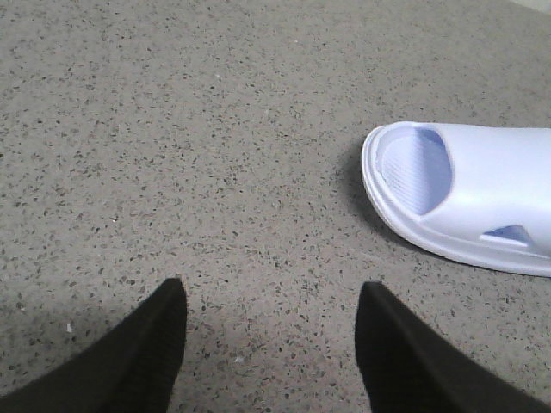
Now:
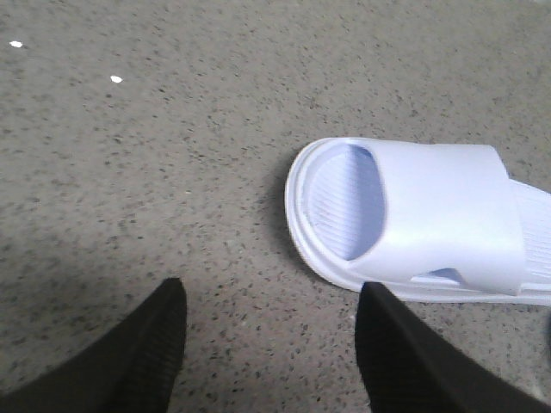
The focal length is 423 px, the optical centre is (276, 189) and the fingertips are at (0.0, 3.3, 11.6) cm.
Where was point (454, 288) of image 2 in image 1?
[523, 252]
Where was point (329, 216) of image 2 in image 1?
[400, 182]
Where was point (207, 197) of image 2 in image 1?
[292, 166]
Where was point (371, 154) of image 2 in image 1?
[436, 133]
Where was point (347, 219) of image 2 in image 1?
[416, 186]
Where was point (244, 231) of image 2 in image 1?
[325, 196]
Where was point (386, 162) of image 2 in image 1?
[451, 138]
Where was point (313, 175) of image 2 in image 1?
[385, 147]
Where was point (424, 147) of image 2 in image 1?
[487, 129]
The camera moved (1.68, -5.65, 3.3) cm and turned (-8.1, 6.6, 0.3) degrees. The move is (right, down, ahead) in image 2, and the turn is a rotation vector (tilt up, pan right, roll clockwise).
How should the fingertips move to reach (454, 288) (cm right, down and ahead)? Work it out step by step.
Match in image 1: (523, 252)
Lens distortion: small
Without the rotation = (523, 252) rotated by (8.1, -6.6, -0.3) degrees = (460, 189)
Disparity in y = 189 - 288 = -99 px
Pixels from centre = 189 - 189 = 0 px
Depth = (focal length * move down - pixels from centre * move ahead) / disparity = (423 * (-5.65) - 0 * 3.3) / (-99) = (-2389.95 - 0) / (-99) = -2389.95 / (-99) = 24.1 cm
Right of the camera = (x - centre x) * depth / focal length = (454 - 276) * 24.1 / 423 = 10.1 cm
Down from the camera = (y - centre y) * depth / focal length = (288 - 189) * 24.1 / 423 = 5.6 cm
From the fingertips = (right, down, depth) - fingertips = (10.1, 5.6, 24.1) - (0.0, 3.3, 11.6) = (10.1, 2.3, 12.5) cm
Between the fingers? no
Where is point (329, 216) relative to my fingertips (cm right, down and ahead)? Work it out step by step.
Match in image 1: (400, 182)
Lens distortion: small
Without the rotation = (400, 182) rotated by (8.1, -6.6, -0.3) degrees = (350, 122)
Disparity in y = 122 - 216 = -94 px
Pixels from centre = 122 - 189 = -67 px
Depth = (focal length * move down - pixels from centre * move ahead) / disparity = (423 * (-5.65) - (-67) * 3.3) / (-94) = (-2389.95 - (-221.1)) / (-94) = -2168.85 / (-94) = 23.1 cm
Right of the camera = (x - centre x) * depth / focal length = (329 - 276) * 23.1 / 423 = 2.9 cm
Down from the camera = (y - centre y) * depth / focal length = (216 - 189) * 23.1 / 423 = 1.5 cm
From the fingertips = (right, down, depth) - fingertips = (2.9, 1.5, 23.1) - (0.0, 3.3, 11.6) = (2.9, -1.8, 11.5) cm
Between the fingers? no
